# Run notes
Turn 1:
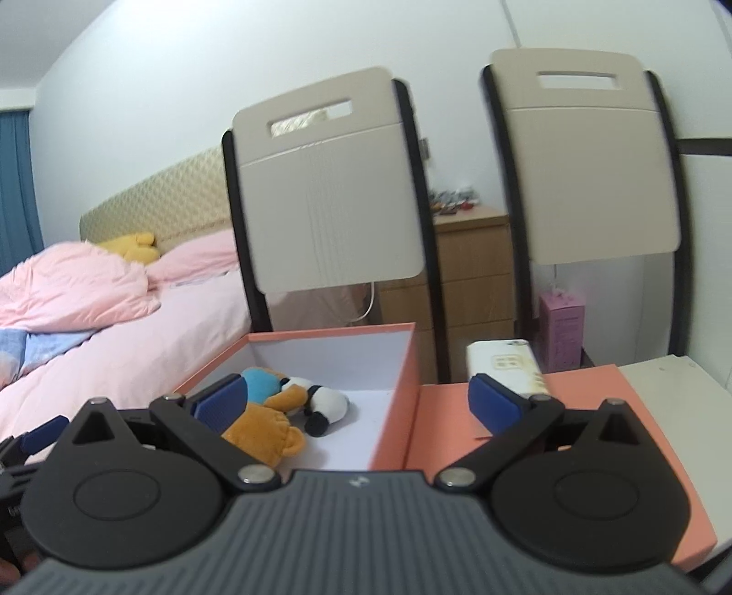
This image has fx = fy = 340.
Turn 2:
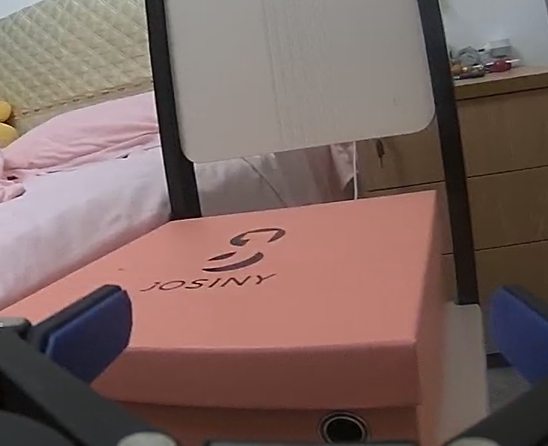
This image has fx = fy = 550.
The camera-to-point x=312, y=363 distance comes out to 255 millimeters.
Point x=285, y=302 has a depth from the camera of 319 millimeters.
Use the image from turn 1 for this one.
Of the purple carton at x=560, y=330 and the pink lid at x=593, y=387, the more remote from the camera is the purple carton.
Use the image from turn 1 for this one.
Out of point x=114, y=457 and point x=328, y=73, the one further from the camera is point x=328, y=73.
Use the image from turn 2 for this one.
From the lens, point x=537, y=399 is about 67 millimeters away.
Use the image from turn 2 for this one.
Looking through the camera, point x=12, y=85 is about 1622 millimeters away.
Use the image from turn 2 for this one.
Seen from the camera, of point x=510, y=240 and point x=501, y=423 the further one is point x=510, y=240.
